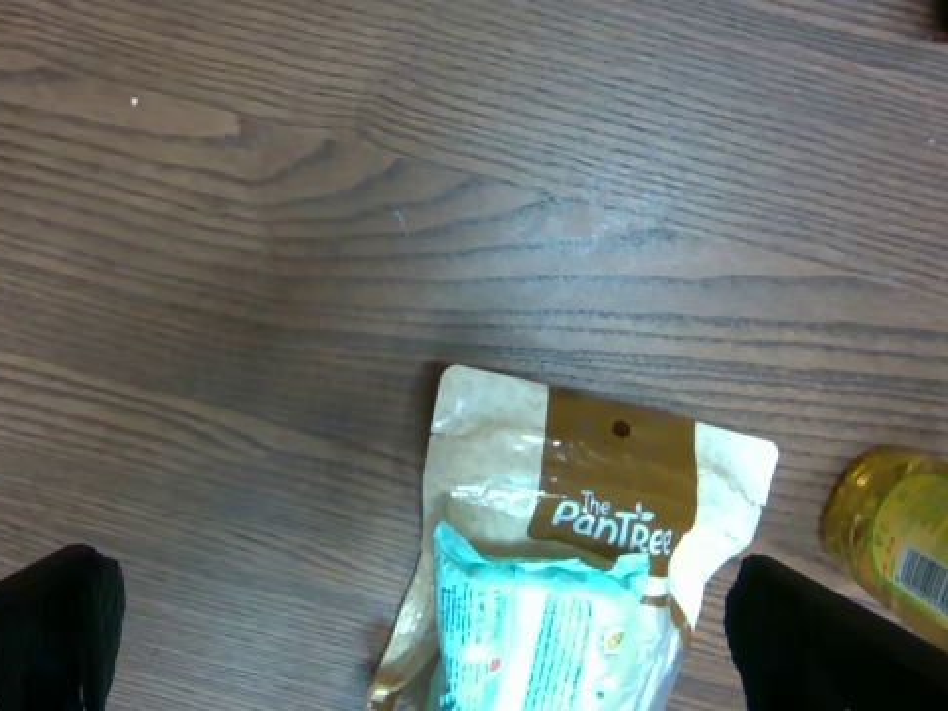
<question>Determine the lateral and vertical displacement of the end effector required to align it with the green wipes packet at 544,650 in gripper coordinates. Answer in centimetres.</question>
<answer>Move the gripper 4.7 centimetres to the right and 12.5 centimetres down.</answer>
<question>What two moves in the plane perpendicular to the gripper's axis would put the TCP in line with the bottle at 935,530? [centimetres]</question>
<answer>The in-plane displacement from the gripper axis to the bottle at 935,530 amounts to 18.7 centimetres to the right and 8.4 centimetres down.</answer>
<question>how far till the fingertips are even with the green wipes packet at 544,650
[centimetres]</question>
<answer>Around 9.0 centimetres to go.</answer>
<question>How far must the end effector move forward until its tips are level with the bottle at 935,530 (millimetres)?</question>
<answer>Approx. 108 millimetres.</answer>
